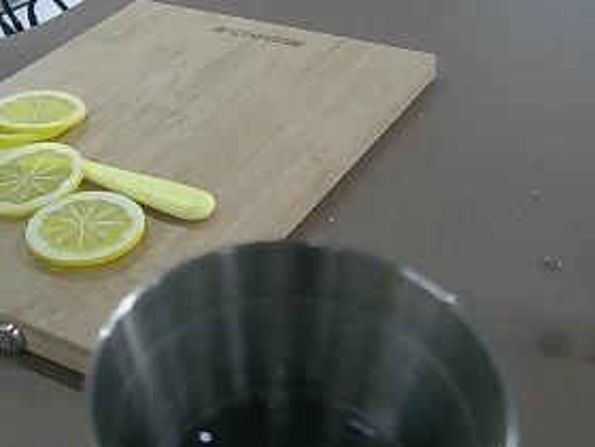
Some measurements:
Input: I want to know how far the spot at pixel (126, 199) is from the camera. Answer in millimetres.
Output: 488
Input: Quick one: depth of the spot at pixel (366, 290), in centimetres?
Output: 18.6
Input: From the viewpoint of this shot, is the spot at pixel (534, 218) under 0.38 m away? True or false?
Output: False.
